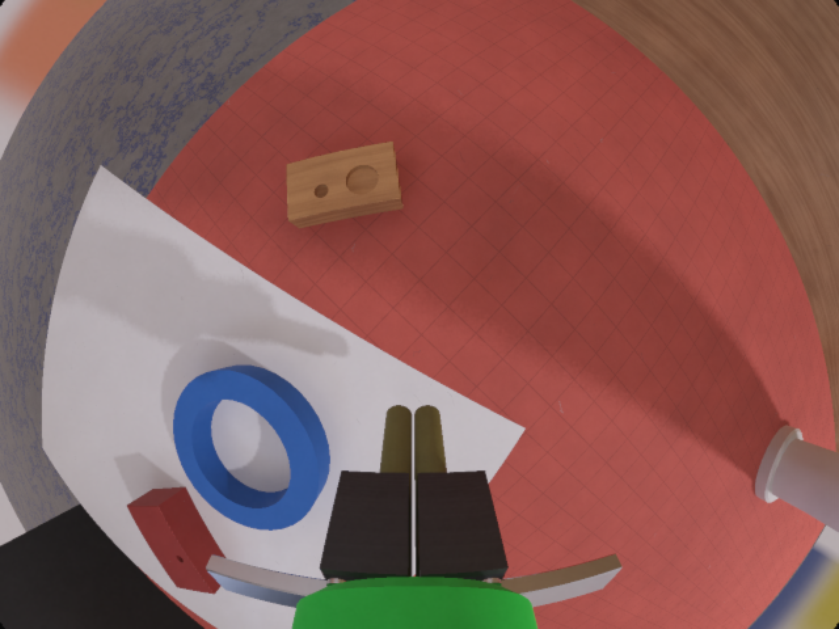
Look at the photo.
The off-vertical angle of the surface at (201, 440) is 0 degrees.
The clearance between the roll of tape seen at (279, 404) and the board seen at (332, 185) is 9 centimetres.
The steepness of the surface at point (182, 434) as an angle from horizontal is 0 degrees.
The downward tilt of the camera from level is 89 degrees.
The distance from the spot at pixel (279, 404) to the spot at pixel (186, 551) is 17 centimetres.
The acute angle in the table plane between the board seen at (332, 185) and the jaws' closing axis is 8 degrees.
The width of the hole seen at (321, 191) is 1 centimetre.
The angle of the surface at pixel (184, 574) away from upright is 90 degrees.
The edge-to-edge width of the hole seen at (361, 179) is 2 centimetres.
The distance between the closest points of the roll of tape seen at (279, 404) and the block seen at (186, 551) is 4 centimetres.
